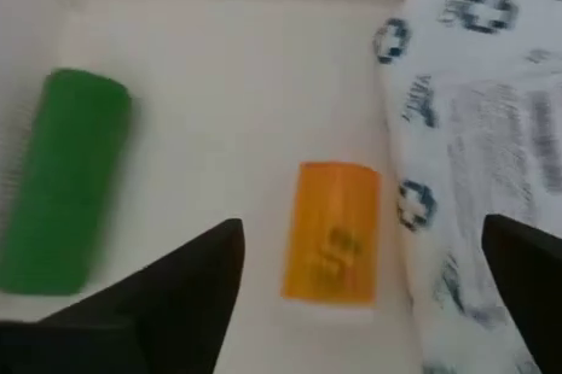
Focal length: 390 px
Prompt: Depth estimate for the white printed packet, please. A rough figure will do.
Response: 16 cm

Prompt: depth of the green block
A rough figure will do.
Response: 20 cm

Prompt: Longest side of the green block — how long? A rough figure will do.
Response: 11 cm

